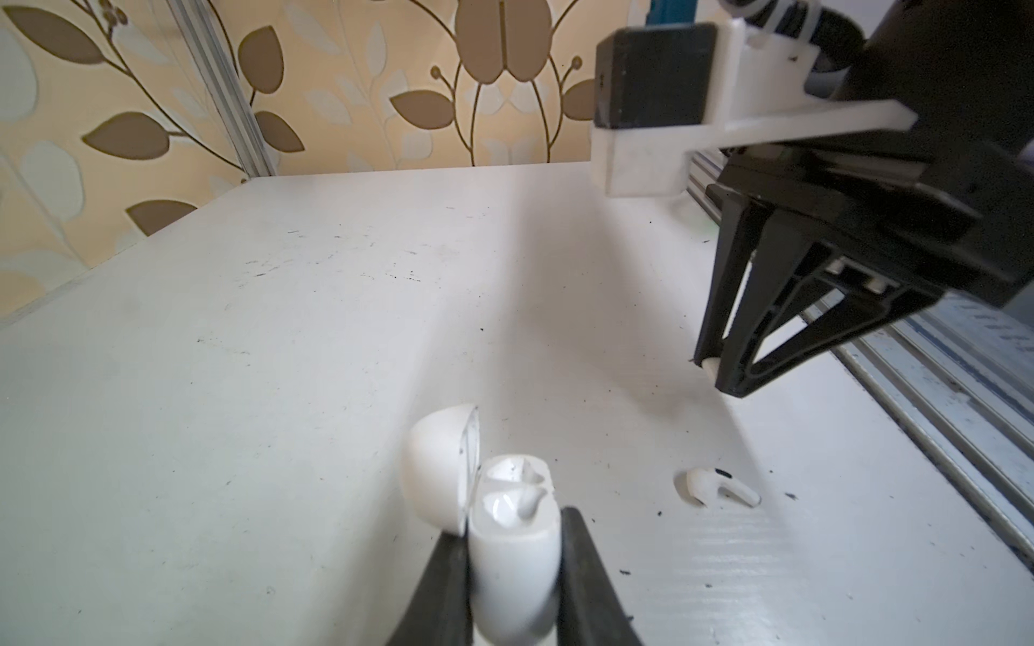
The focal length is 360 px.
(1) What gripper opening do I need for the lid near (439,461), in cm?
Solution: 1.8 cm
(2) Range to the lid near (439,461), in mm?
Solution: 81 mm
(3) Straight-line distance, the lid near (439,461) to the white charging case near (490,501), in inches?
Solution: 0.5 in
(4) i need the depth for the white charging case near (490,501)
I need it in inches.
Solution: 3.1 in
